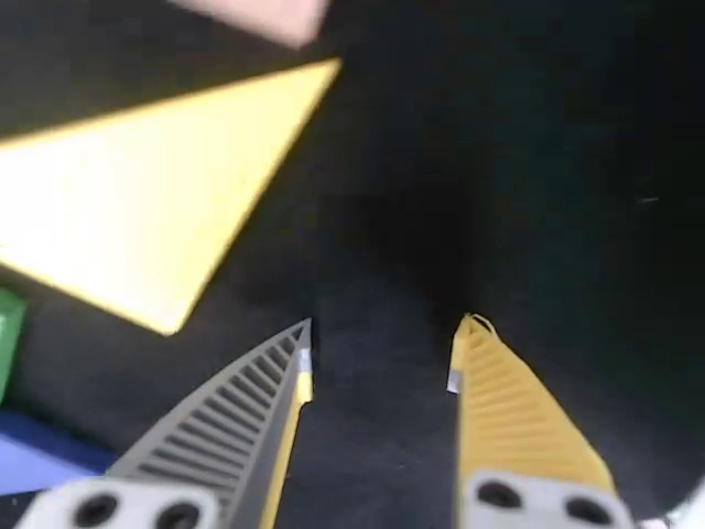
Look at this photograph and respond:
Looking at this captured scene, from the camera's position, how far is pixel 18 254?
123 millimetres

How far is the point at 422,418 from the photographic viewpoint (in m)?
0.148

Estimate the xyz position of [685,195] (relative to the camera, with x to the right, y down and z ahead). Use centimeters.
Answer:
(8.2, -1.5, 11.9)

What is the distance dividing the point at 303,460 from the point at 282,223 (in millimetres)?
78

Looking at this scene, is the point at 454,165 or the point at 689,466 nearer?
the point at 454,165

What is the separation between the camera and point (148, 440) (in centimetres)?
8.5

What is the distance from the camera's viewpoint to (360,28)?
0.337ft

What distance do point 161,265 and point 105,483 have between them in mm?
61

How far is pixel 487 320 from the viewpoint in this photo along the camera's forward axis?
13.3 centimetres

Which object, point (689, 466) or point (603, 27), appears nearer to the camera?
point (603, 27)

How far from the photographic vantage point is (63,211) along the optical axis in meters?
0.119

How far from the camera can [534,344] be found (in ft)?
0.448

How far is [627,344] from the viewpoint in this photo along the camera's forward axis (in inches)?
5.38

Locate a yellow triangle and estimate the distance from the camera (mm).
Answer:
(142, 198), 118 mm

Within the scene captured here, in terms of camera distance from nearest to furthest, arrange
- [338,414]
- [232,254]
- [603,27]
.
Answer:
[603,27], [232,254], [338,414]

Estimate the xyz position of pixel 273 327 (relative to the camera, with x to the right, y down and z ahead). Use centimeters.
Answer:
(-1.8, 1.9, 13.4)

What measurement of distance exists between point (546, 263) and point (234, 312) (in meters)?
0.081
